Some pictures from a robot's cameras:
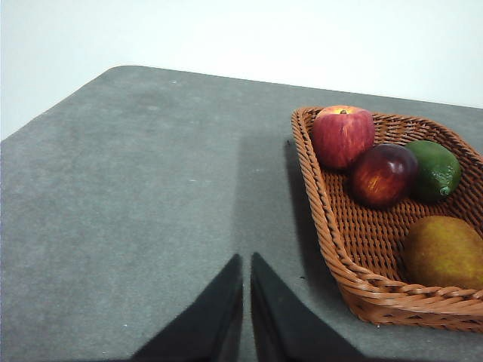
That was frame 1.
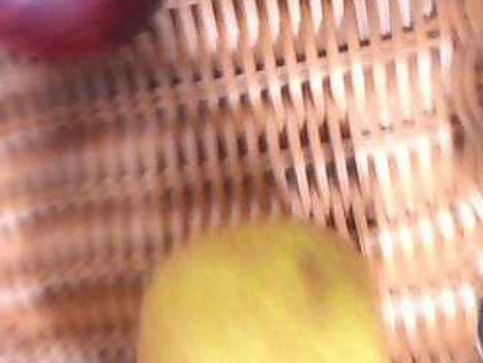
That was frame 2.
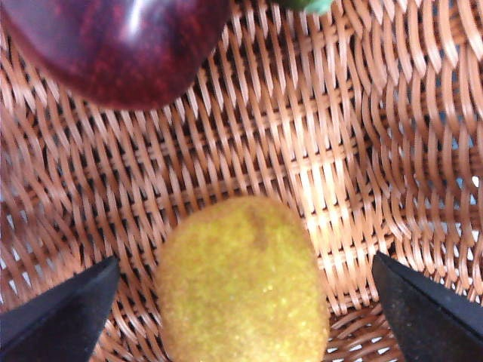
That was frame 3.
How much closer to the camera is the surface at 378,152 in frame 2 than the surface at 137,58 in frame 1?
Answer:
0.517 m
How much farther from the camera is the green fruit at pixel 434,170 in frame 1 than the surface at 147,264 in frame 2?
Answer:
0.156 m
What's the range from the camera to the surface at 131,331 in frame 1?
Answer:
0.217 m
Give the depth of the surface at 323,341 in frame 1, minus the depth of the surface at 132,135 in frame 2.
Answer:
-0.101 m
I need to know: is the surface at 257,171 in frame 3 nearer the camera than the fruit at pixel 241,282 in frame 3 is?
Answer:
no
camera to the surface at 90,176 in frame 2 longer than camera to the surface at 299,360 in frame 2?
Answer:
yes
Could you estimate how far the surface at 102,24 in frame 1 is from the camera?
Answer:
0.649 m
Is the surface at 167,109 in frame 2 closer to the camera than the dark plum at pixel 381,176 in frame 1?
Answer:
yes
